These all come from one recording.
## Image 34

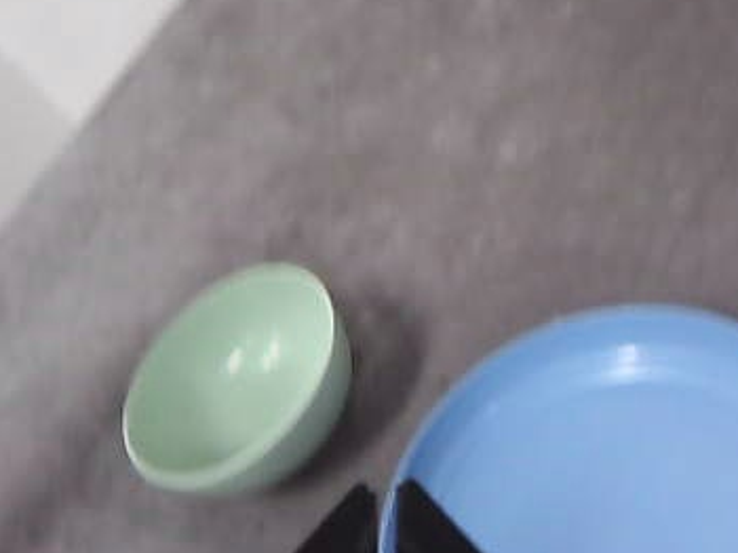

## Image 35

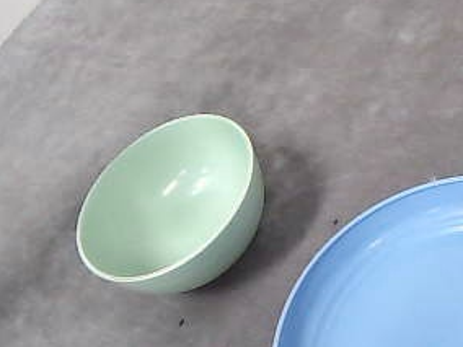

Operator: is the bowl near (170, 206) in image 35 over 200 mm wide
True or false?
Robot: False.
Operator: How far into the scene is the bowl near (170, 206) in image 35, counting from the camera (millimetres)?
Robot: Roughly 551 mm.
